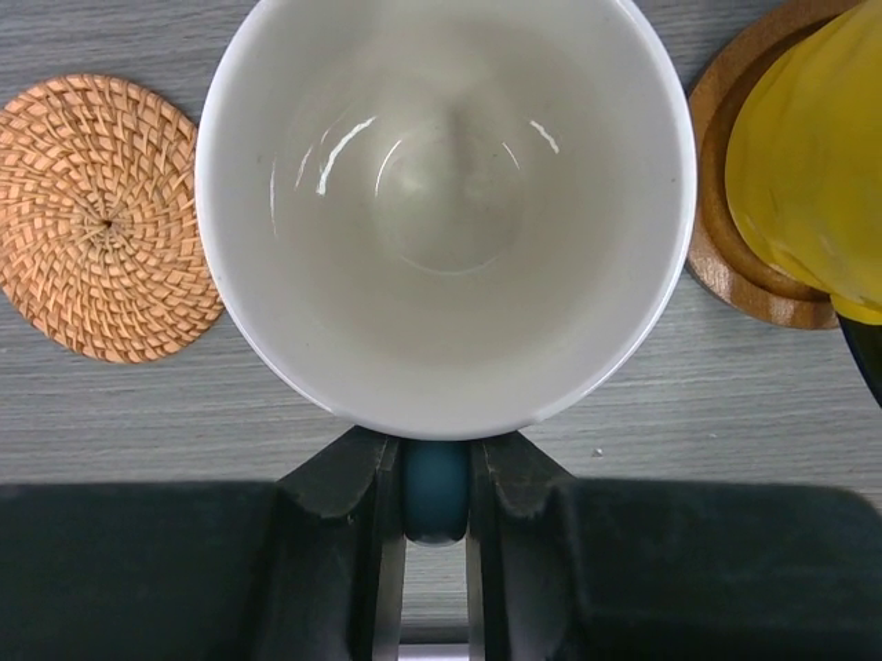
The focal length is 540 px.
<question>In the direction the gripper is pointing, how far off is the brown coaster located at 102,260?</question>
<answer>69 mm</answer>
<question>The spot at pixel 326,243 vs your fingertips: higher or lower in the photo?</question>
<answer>Higher</answer>
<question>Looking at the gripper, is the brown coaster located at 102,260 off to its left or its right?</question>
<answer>Left</answer>
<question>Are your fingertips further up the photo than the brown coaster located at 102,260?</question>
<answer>No</answer>
